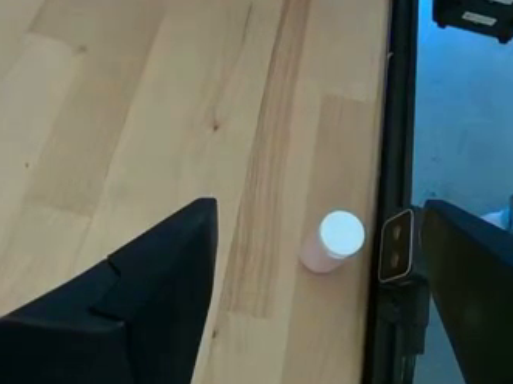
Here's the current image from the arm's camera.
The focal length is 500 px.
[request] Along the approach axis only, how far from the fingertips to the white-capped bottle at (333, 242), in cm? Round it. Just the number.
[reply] 15
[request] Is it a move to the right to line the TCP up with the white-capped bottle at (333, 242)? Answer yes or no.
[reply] yes
